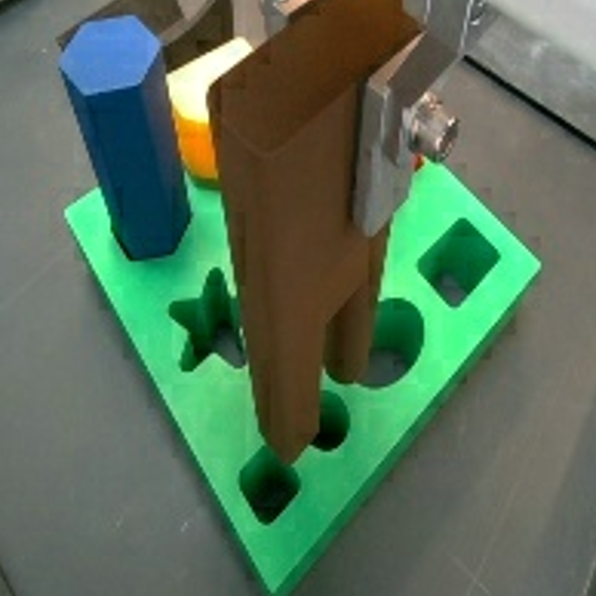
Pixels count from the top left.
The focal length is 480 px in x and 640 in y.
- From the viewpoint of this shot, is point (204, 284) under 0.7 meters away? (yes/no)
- Yes.
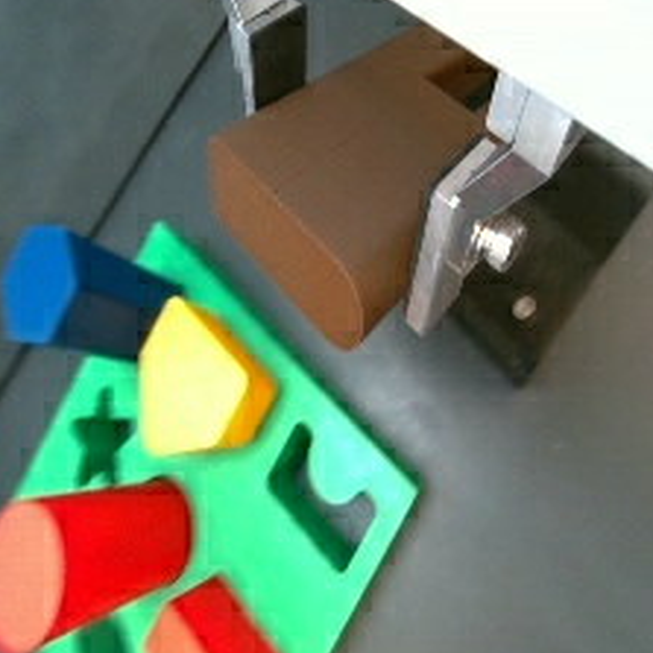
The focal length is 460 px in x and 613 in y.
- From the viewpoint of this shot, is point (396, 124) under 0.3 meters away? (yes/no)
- Yes.
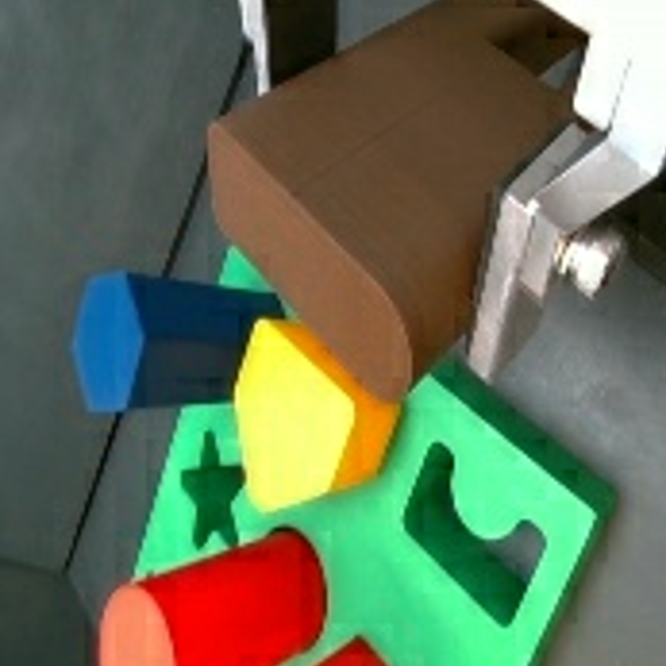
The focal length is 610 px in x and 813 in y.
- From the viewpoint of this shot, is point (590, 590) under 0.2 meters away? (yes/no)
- No.
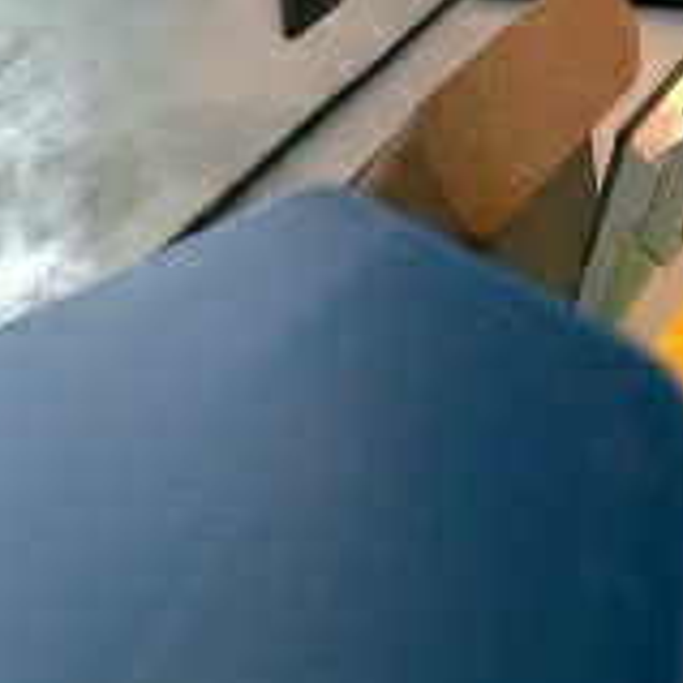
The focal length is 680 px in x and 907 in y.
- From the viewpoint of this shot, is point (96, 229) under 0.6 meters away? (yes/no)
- Yes.
